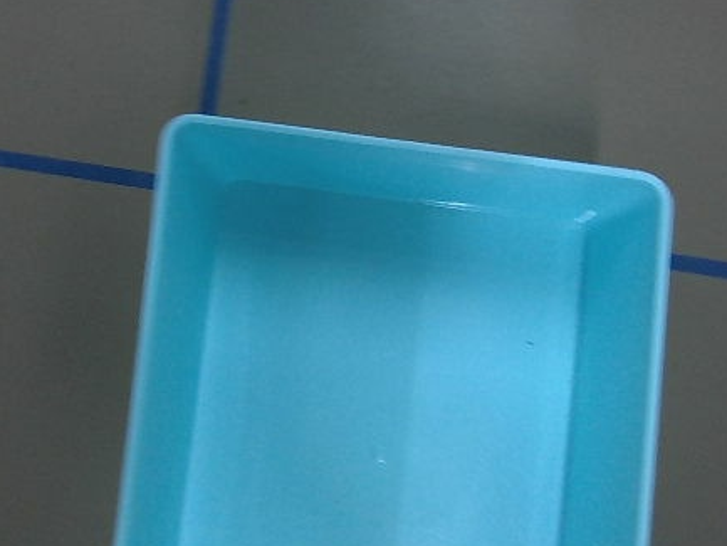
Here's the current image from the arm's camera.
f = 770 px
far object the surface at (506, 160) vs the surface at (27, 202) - The surface at (27, 202)
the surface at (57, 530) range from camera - 45.7 centimeters
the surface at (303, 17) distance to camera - 47.8 centimeters
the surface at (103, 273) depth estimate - 46.8 centimeters
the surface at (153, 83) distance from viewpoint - 47.5 centimeters
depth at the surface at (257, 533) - 45.0 centimeters
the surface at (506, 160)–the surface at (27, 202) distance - 28.8 centimeters
